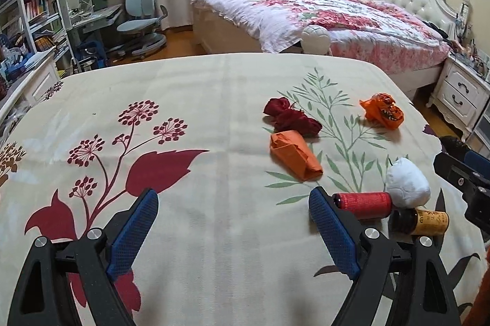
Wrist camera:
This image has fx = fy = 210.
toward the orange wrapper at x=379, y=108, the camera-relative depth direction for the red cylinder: farther
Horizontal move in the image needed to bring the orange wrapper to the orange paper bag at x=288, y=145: left.
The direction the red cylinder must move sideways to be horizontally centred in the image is left.
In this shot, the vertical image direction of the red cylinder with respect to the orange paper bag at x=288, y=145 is down.
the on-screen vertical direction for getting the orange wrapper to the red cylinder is down
